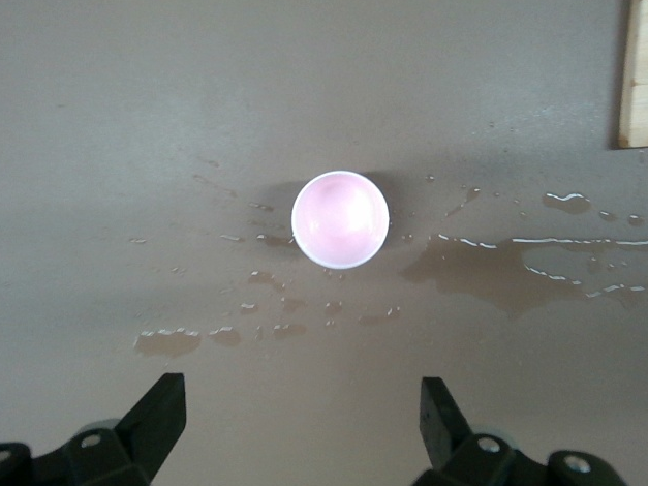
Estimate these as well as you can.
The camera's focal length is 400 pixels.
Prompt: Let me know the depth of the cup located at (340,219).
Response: 0.394 meters.

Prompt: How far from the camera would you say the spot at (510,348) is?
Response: 0.426 meters.

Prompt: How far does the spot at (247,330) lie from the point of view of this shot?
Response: 0.431 meters.

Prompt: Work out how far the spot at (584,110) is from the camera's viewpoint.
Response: 0.369 meters.

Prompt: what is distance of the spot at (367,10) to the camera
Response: 0.356 meters.

